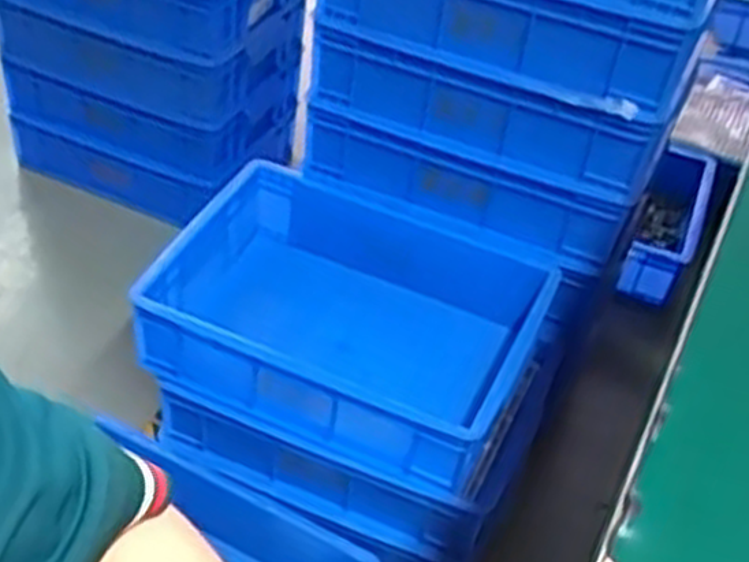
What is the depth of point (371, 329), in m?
1.137
